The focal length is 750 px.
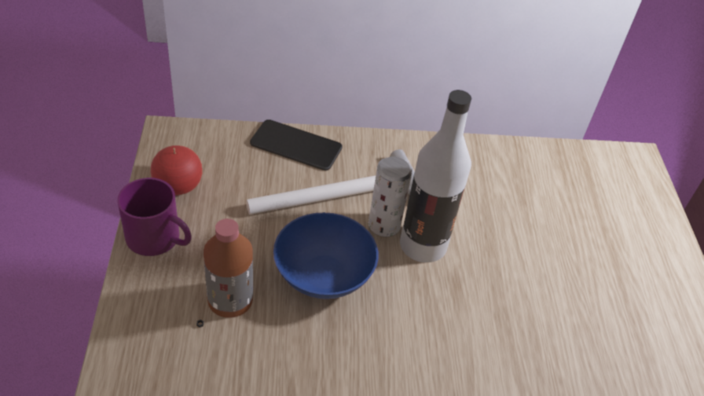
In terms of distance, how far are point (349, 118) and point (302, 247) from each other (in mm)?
653

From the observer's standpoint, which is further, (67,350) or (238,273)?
(67,350)

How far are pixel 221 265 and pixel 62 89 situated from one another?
1.723 m

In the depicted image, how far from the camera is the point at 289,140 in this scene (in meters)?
1.325

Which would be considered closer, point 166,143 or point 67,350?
point 166,143

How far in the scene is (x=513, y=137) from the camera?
1.397 meters

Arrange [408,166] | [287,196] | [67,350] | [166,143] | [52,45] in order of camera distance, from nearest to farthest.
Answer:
1. [408,166]
2. [287,196]
3. [166,143]
4. [67,350]
5. [52,45]

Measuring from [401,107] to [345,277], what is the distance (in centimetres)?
69.0

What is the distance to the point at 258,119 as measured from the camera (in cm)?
175.1

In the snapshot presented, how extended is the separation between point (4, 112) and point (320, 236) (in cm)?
162.0

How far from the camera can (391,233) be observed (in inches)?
47.07

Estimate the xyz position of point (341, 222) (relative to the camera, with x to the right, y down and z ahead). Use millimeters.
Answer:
(-16, 38, 1161)

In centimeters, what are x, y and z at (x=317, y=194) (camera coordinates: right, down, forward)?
(-5.7, -0.6, 122.3)

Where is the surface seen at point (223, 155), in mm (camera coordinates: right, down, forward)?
(-220, -72, 1295)

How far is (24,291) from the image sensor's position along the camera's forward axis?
6.321 ft

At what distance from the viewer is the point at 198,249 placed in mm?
1153

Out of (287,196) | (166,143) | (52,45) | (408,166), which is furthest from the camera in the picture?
(52,45)

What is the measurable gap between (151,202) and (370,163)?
0.379 metres

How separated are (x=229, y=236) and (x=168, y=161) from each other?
0.857 feet

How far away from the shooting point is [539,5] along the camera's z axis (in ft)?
5.051

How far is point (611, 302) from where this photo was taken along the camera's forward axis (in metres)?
1.155

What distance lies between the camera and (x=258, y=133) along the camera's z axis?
133.0 centimetres

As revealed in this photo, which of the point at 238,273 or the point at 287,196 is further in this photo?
the point at 287,196
